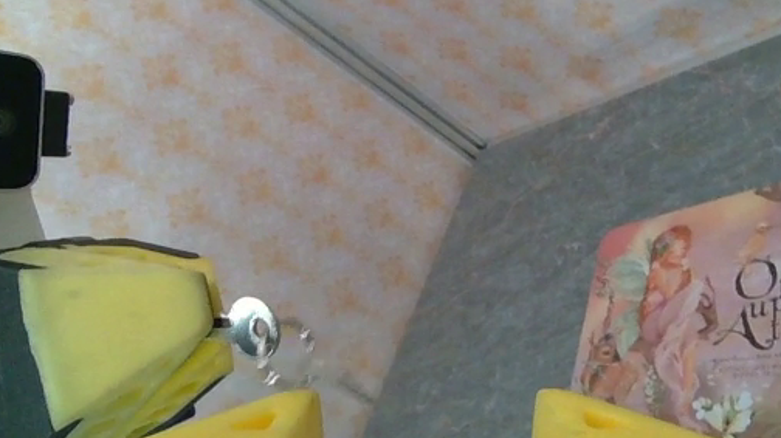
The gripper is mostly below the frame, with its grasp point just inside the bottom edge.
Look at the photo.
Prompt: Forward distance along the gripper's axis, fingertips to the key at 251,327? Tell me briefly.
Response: About 1.5 inches along the axis.

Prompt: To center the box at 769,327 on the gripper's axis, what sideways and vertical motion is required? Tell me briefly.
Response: Move 7.8 inches right and 6.0 inches down.

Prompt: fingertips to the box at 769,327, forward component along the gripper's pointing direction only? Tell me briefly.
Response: Approx. 8.2 inches.

